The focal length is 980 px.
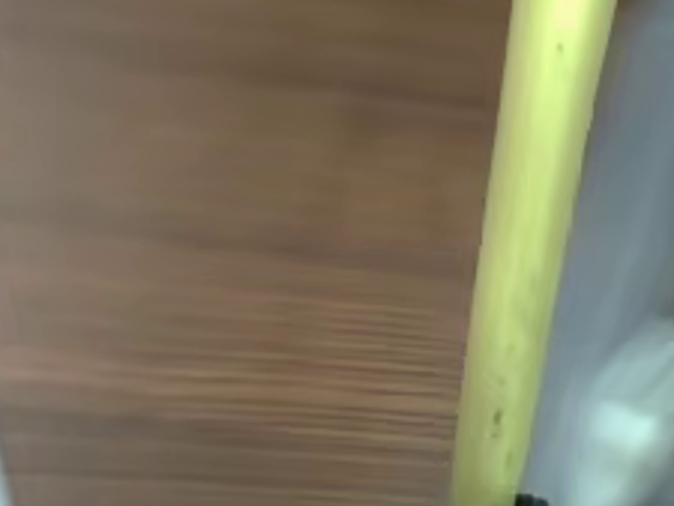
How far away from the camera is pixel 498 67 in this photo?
31.4 centimetres

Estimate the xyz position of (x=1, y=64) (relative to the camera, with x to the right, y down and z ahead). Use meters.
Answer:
(-0.094, -0.054, 0.292)

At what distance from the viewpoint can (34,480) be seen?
28.3 centimetres

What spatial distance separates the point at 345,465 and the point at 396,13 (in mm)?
142

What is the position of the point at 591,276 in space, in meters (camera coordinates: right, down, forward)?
(0.084, 0.008, 0.311)

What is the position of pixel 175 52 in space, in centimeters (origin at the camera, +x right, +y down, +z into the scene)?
(-4.7, -6.0, 30.0)

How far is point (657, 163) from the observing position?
0.318 metres

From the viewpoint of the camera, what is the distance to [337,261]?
30.1 cm

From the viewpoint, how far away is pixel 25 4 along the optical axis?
0.295 metres

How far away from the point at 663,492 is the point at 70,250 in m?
0.198

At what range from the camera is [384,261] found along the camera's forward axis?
11.93 inches

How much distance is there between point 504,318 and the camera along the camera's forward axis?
0.086 m

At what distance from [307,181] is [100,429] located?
9.2cm

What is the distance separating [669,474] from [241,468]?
13.6 centimetres

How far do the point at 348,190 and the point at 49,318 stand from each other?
93 mm

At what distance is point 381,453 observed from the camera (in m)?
0.297

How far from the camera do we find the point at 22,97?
29.2cm
